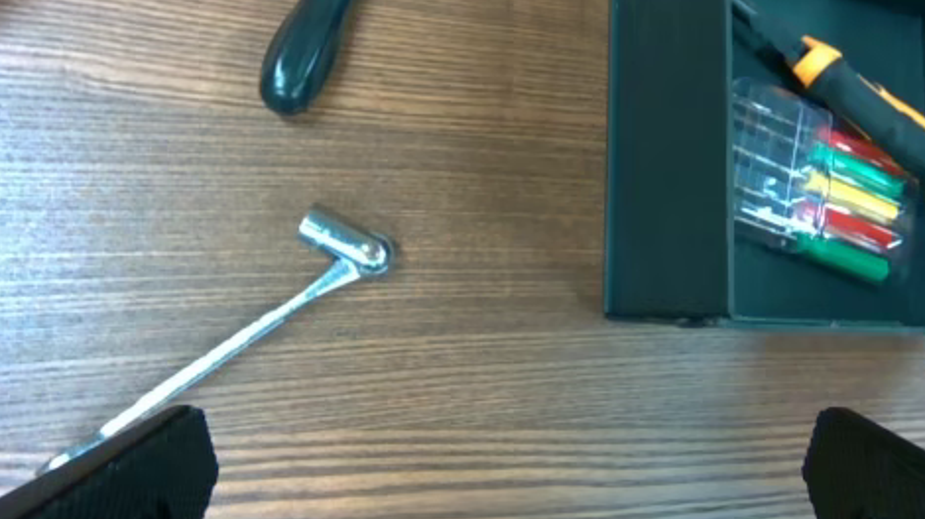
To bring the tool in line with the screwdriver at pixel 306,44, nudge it left.
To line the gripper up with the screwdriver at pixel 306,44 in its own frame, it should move 7.5 cm left and 2.6 cm up.
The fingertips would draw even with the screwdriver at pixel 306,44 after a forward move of 16.1 cm.
